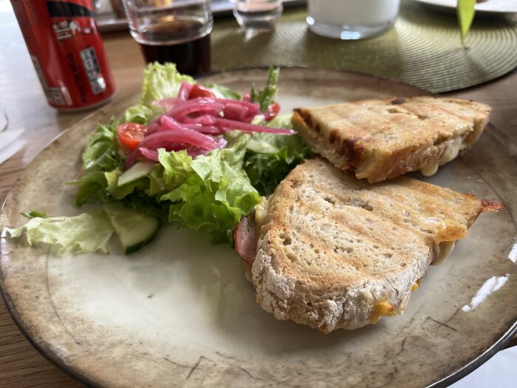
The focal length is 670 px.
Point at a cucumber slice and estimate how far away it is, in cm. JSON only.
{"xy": [131, 226], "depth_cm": 35.8}
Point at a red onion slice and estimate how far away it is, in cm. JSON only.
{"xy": [172, 143], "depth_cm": 37.9}
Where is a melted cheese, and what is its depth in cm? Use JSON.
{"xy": [444, 156], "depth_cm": 36.9}
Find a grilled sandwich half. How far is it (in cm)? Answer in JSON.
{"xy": [348, 243], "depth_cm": 31.9}
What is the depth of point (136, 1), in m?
0.49
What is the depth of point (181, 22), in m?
0.50
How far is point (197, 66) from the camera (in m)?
0.51
